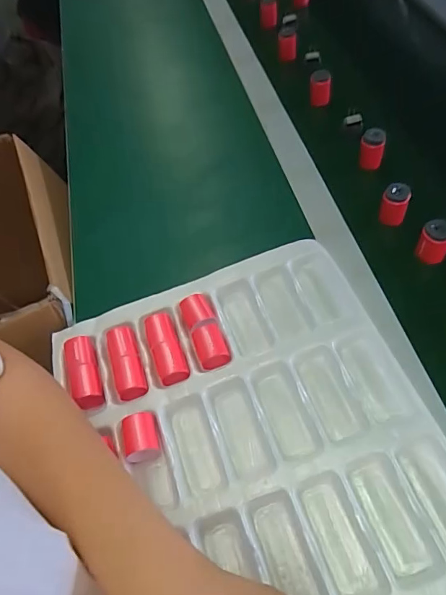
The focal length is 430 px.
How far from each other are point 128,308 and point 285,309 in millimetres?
171

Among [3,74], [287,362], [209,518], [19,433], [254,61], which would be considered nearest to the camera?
[19,433]

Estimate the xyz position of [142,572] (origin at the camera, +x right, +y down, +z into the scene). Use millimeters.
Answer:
(-51, 174, 261)

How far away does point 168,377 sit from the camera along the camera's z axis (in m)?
0.420

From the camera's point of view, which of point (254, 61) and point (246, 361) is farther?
point (254, 61)

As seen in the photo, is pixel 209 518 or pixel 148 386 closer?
pixel 209 518

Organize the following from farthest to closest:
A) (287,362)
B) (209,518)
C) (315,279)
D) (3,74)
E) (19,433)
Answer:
(3,74), (315,279), (287,362), (209,518), (19,433)

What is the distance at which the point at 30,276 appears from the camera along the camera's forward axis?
2.467ft

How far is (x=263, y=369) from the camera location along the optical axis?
0.417 metres

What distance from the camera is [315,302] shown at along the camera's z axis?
0.446 meters

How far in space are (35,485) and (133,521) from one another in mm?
69

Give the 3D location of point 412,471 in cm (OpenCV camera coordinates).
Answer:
(15.9, 14.8, 35.5)

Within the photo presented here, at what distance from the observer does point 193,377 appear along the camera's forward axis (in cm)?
41.4

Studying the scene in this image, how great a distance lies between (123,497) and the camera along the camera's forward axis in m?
0.285

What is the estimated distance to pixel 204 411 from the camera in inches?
15.59

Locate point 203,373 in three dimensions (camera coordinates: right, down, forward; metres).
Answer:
(-0.019, 0.076, 0.415)

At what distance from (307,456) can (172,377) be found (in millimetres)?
147

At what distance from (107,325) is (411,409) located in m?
0.313

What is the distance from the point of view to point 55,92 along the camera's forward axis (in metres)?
1.050

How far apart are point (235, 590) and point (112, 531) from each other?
0.285 ft

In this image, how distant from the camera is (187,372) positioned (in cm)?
41.7

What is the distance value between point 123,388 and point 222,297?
0.474 feet

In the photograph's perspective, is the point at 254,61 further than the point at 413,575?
Yes
